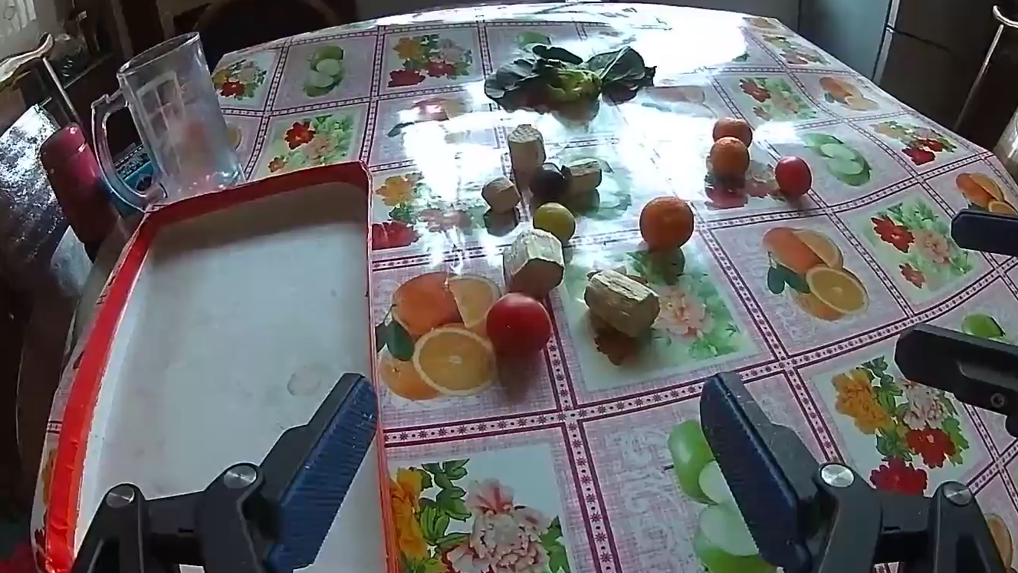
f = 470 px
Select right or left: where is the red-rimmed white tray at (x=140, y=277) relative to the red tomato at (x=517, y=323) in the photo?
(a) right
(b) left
b
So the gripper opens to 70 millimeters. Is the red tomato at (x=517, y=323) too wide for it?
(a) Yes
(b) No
b
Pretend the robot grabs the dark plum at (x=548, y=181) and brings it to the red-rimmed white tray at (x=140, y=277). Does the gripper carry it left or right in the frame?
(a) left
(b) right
a
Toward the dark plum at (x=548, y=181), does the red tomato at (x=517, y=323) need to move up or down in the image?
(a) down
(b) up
b
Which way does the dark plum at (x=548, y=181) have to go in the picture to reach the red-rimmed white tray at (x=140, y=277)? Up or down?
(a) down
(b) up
a
